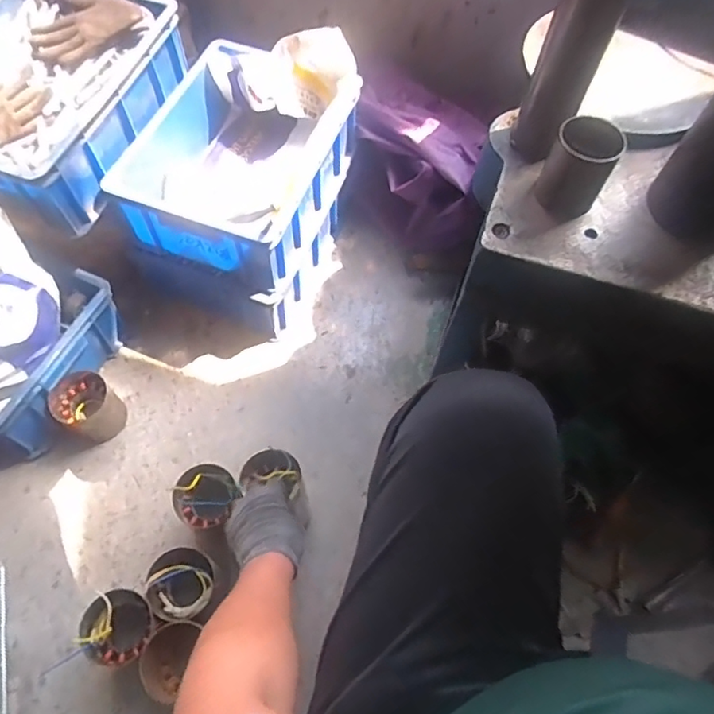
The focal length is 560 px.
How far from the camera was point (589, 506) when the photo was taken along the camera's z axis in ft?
2.95

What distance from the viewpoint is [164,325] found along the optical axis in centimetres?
108.0

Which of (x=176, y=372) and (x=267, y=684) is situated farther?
(x=176, y=372)

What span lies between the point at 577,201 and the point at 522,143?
12.9 cm

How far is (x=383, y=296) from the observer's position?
112.6cm

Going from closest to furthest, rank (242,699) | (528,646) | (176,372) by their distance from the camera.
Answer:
(242,699), (528,646), (176,372)

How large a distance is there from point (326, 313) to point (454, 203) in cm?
31.5

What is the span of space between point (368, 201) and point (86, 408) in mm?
654

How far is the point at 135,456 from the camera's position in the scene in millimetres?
944

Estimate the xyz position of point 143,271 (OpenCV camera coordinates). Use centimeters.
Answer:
(-38.6, -15.5, 100.9)

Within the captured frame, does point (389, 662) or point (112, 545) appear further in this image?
point (112, 545)

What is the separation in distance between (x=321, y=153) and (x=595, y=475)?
2.299ft

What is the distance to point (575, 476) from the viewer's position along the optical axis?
3.014 ft

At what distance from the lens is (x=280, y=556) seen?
645 mm

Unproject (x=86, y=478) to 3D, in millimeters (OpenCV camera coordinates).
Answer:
(-446, 200, 920)

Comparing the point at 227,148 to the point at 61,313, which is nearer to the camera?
the point at 61,313

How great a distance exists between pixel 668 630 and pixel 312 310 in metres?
0.78

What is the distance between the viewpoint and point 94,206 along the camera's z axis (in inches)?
34.51

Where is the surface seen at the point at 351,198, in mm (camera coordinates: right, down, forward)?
(-11, -322, 1141)

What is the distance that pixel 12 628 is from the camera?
0.81 meters

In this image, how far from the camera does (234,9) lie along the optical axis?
128.5 cm

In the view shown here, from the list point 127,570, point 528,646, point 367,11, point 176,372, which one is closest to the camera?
point 528,646

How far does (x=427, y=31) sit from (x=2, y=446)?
3.856 ft
